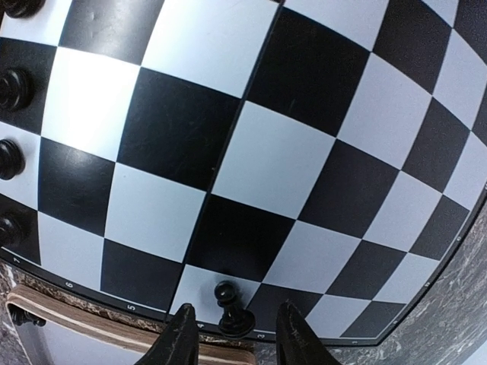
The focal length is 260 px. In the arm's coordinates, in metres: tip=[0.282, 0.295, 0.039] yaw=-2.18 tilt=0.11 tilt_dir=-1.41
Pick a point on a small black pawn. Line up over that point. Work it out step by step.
Small black pawn: pixel (237, 322)
Spot straight below the gripper: (237, 311)
Offset right in the picture ~ -0.001 m
Offset up in the picture ~ -0.004 m
Picture right, in the arm's axes = (cos(yaw), sin(yaw)) = (cos(-2.18), sin(-2.18)) = (-0.572, -0.820)
Picture up, in the arm's axes = (-sin(yaw), cos(yaw)) = (0.820, -0.572)
Move = offset right * picture right + offset up * picture up = -0.001 * (-0.572, -0.820) + (-0.004) * (0.820, -0.572) = (-0.003, 0.003) m
Target = tip + move = (0.282, 0.295) + (-0.003, 0.003) = (0.279, 0.298) m
Distance to move = sqrt((-0.003)**2 + 0.003**2) = 0.004 m
Lined up to begin with (within 0.02 m)? 0.004 < 0.02, so yes
